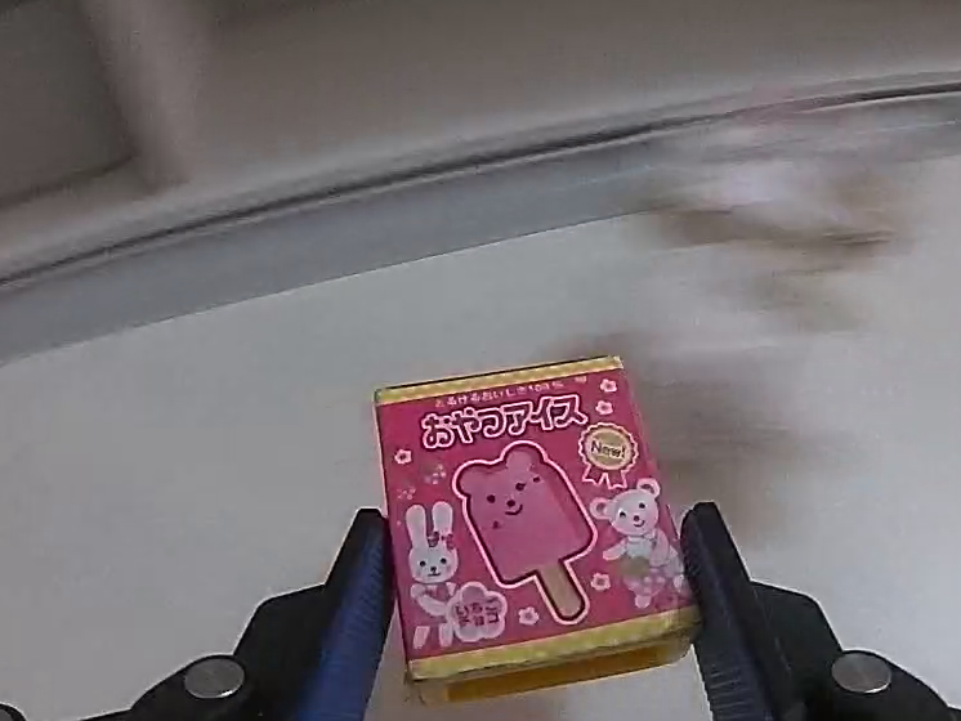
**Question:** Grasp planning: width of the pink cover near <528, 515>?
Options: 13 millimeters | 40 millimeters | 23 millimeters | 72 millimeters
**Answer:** 40 millimeters

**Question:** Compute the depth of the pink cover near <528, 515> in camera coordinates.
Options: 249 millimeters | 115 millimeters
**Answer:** 115 millimeters

